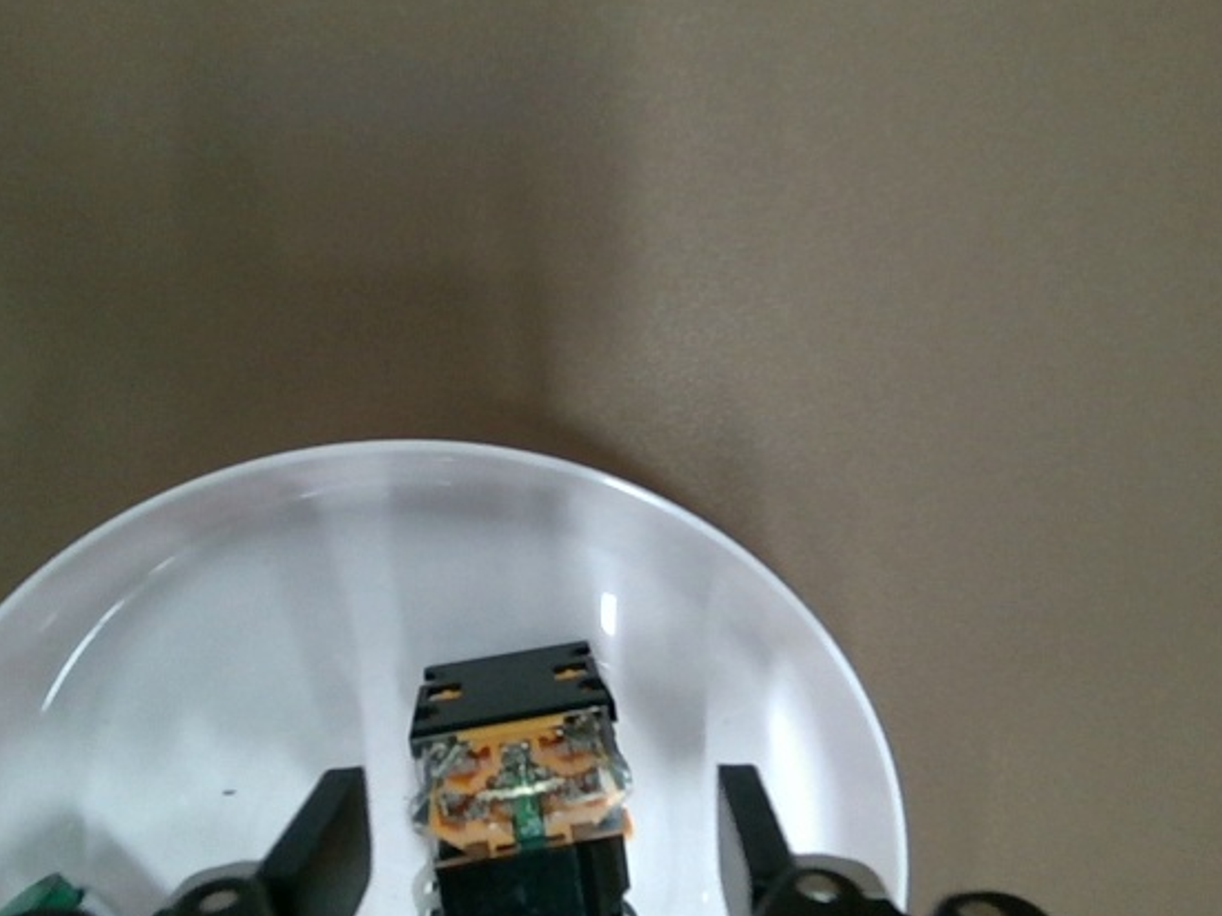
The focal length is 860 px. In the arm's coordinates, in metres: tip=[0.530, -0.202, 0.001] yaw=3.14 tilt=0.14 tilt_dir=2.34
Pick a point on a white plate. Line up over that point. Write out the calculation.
White plate: pixel (127, 735)
Going straight down, the gripper lands at: (540, 801)
Error right in the image ≈ -0.075 m
Error up in the image ≈ 0.016 m
Image right, in the arm's axes = (cos(yaw), sin(yaw)) = (cos(3.14), sin(3.14)) = (-1.000, 0.002)
Image up, in the arm's axes = (-sin(yaw), cos(yaw)) = (-0.002, -1.000)
Move = error right · image right + error up · image up = -0.075 · (-1.000, 0.002) + 0.016 · (-0.002, -1.000) = (0.075, -0.016) m
New position = tip + move = (0.530, -0.202) + (0.075, -0.016) = (0.605, -0.218) m
Distance to move = √(0.075² + (-0.016)²) = 0.077 m
Already lined up (within 0.02 m)? 0.077 ≥ 0.02, so no
